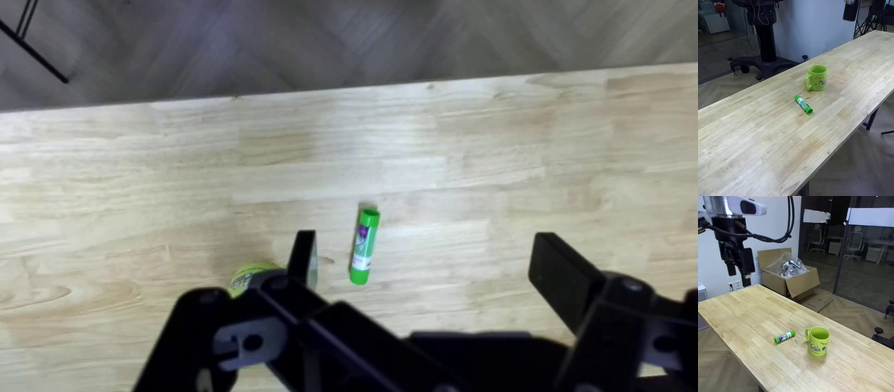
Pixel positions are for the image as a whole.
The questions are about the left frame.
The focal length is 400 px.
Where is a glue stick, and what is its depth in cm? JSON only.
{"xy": [364, 248], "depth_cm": 52.8}
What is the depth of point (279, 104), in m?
0.478
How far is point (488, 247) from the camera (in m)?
0.567
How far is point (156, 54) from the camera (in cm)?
109.9
